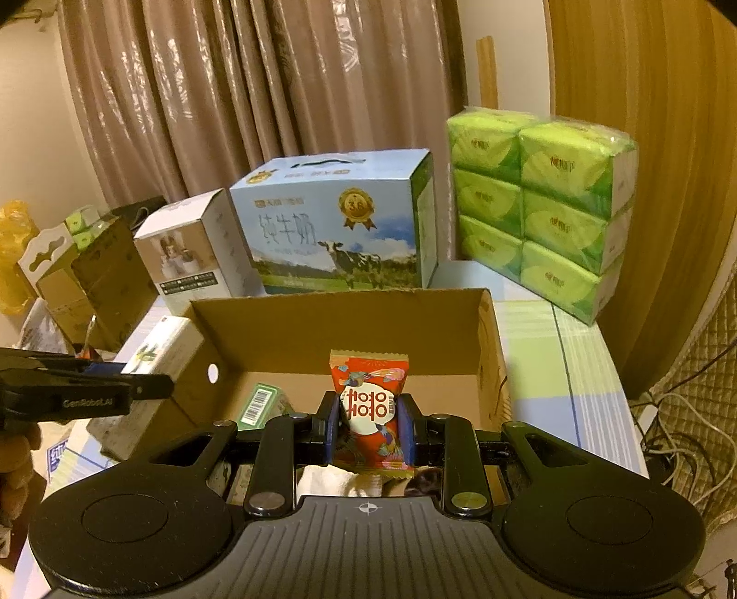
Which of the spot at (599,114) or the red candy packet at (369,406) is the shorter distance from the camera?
red candy packet at (369,406)
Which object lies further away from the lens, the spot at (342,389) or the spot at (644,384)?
spot at (644,384)
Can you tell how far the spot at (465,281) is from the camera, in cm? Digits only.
52.5
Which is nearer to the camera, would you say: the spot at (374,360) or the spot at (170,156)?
spot at (374,360)
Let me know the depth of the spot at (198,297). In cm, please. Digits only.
52.2
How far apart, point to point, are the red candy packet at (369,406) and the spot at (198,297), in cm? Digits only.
48.0
